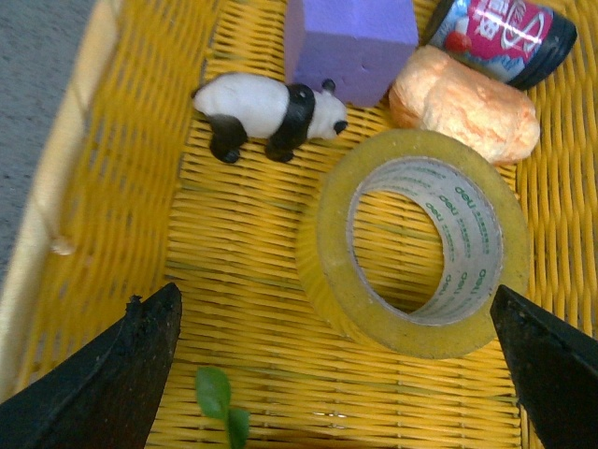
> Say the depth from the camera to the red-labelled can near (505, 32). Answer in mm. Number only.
223
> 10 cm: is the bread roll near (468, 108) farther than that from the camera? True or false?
true
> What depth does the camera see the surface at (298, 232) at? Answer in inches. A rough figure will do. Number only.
8
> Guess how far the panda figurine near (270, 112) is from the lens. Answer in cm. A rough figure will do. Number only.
18
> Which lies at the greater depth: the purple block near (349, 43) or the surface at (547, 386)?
purple block near (349, 43)
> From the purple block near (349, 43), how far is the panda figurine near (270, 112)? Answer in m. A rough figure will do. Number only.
0.05
